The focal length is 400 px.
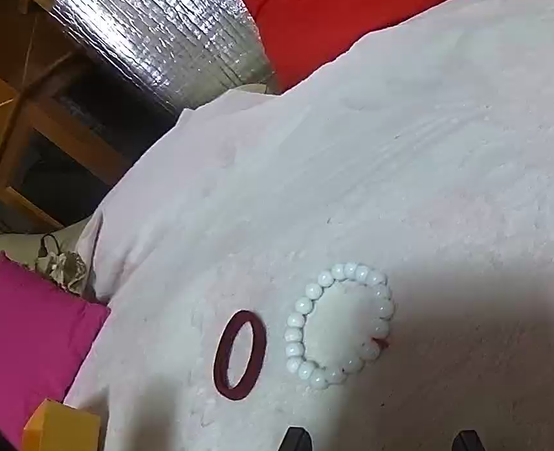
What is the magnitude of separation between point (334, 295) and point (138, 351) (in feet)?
0.860

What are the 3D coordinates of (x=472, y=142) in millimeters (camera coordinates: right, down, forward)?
(104, -52, 202)

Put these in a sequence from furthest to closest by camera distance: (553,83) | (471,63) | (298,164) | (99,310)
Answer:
(99,310) → (298,164) → (471,63) → (553,83)

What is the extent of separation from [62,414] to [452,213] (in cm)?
36.8

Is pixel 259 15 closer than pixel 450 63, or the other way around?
pixel 450 63

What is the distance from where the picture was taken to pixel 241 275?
0.287 meters

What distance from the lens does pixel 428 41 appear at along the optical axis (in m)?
0.362

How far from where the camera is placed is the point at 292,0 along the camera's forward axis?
67.9 cm

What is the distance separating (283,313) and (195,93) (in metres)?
0.939

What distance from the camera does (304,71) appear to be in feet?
2.187

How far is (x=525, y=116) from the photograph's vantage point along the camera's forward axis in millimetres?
187

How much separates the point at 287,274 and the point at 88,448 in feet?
0.880

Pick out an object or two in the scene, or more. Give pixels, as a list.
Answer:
- bracelet (339, 323)
- bangle (239, 355)

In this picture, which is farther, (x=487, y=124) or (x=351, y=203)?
(x=351, y=203)

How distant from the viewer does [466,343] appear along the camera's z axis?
0.131 meters

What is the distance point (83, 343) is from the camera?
0.588m

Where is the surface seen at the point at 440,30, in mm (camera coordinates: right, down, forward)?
(154, -221, 369)

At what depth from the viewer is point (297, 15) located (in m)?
0.674
